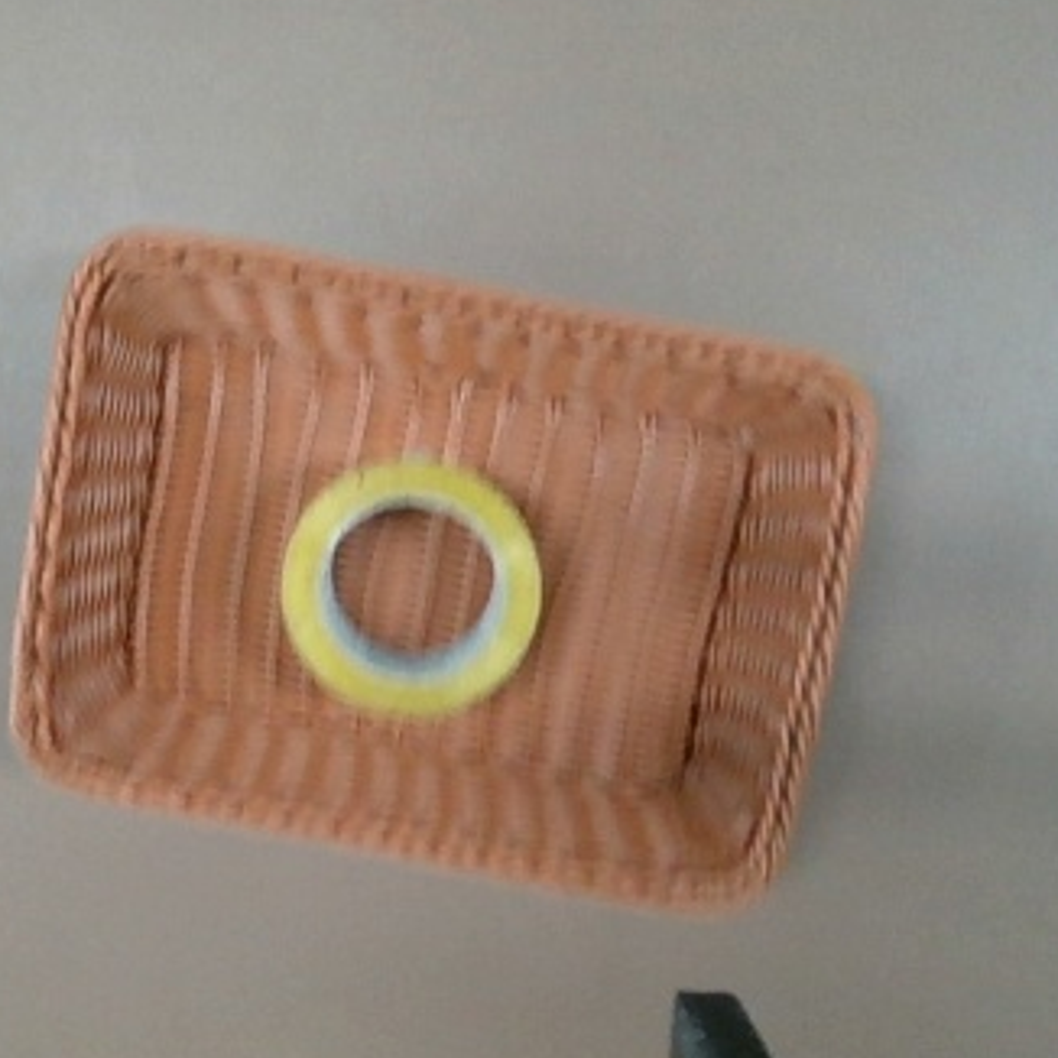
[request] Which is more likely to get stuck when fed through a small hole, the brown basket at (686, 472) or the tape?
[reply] The brown basket.
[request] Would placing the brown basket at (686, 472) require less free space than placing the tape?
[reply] No.
